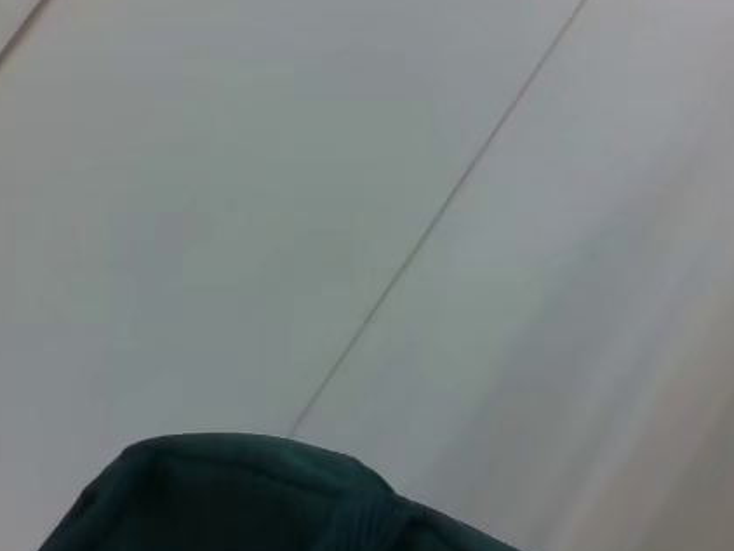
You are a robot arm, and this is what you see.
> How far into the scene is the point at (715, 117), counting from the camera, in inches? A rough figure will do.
44 in
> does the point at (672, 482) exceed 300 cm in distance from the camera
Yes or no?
no
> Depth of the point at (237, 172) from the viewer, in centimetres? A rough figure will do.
57 cm
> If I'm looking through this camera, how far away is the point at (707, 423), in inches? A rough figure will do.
65 in
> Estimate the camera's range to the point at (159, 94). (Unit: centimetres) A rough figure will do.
50 cm
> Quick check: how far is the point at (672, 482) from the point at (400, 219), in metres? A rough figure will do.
1.08 m
